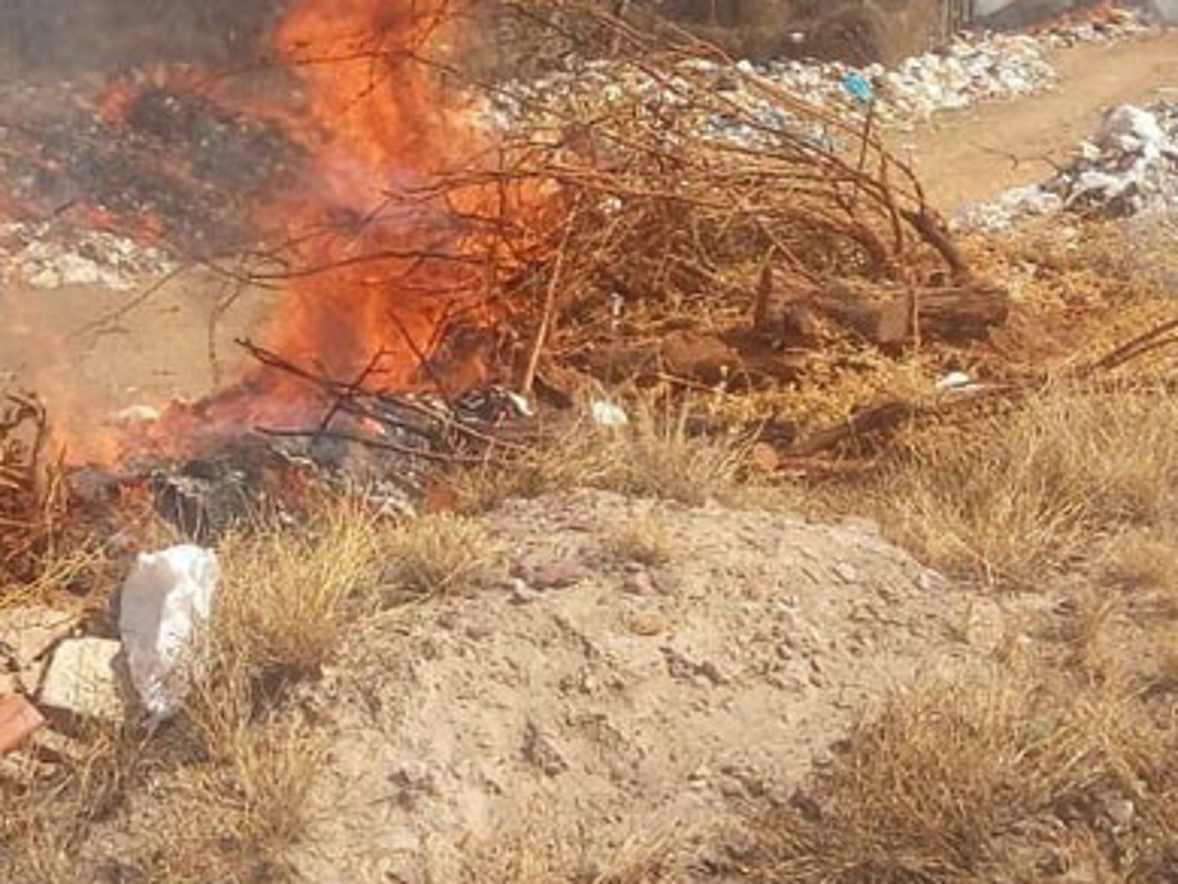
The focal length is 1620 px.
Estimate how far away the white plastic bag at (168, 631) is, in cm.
354.3
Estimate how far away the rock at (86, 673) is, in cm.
346.1
